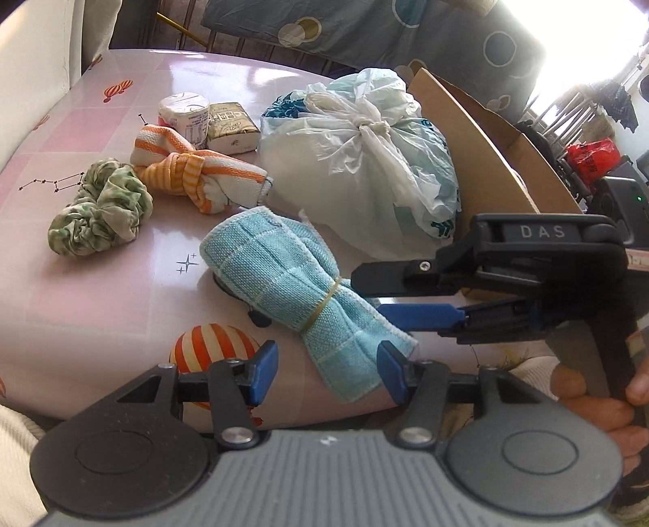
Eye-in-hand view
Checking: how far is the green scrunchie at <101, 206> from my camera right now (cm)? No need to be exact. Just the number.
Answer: 16
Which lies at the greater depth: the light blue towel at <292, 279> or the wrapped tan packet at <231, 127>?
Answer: wrapped tan packet
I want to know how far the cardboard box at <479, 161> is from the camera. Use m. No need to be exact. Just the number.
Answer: 0.29
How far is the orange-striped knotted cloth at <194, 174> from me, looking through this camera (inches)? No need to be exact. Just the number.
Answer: 8
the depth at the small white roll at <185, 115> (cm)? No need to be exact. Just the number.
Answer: 21
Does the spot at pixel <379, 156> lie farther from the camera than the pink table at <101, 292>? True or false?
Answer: True.
